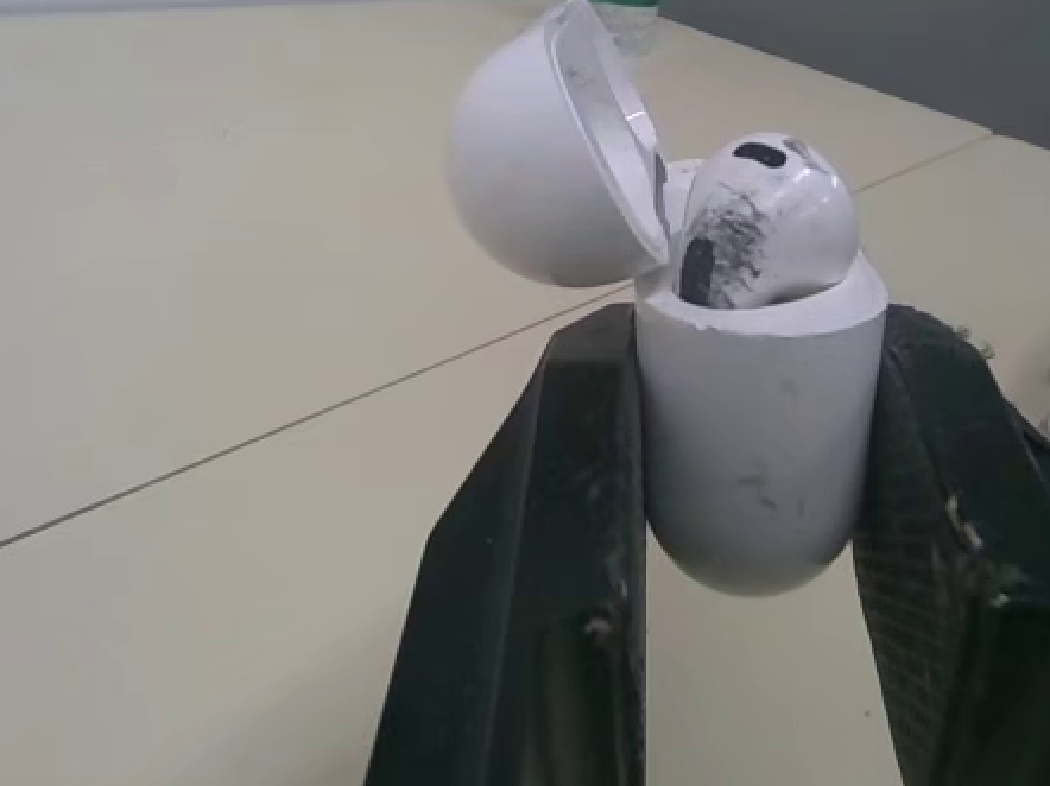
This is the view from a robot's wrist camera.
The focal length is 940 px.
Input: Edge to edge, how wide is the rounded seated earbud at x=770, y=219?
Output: Measured across, the rounded seated earbud at x=770, y=219 comes to 1.4 cm.
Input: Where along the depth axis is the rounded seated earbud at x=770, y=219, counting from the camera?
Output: The rounded seated earbud at x=770, y=219 lies at roughly 7.1 cm from the camera.
